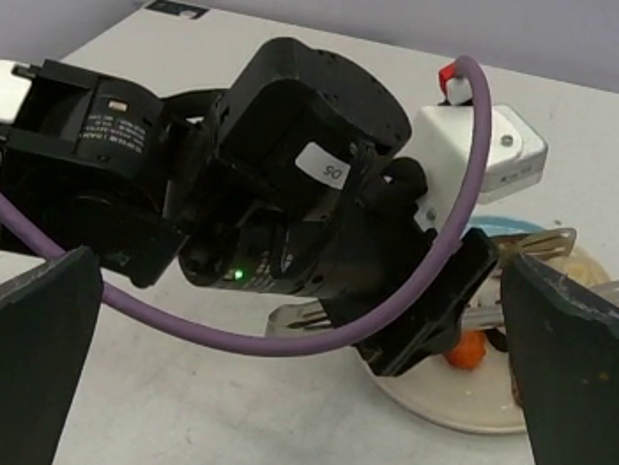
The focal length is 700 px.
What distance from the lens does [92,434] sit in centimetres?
52.5

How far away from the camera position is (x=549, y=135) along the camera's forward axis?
696 millimetres

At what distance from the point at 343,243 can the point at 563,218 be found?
1.157 feet

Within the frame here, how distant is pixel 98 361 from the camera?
1.882 ft

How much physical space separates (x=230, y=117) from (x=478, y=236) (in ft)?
0.493

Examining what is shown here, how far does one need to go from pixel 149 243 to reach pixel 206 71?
2.089ft

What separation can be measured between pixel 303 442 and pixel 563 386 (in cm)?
40.3

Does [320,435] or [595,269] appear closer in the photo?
[320,435]

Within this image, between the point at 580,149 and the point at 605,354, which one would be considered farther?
the point at 580,149

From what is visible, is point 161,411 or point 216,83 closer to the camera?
point 161,411

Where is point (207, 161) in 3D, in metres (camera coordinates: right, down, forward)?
(-0.042, -0.030, 0.288)

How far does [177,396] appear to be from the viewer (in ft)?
1.766

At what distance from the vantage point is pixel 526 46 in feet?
2.534

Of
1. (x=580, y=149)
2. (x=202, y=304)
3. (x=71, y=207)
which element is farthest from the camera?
(x=580, y=149)

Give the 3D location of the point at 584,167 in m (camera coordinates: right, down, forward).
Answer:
(0.264, -0.063, 0.655)

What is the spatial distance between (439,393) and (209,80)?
1.725 feet

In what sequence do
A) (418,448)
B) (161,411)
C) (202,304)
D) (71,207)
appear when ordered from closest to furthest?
(71,207)
(418,448)
(161,411)
(202,304)

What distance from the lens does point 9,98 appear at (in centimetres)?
27.8

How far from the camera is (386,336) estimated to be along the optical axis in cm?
38.7

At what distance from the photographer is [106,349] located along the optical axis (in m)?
0.581

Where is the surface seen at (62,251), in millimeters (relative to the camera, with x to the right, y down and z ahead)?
(-95, 7, 270)

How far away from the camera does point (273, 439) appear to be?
50.1 centimetres

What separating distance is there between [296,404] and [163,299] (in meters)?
0.164
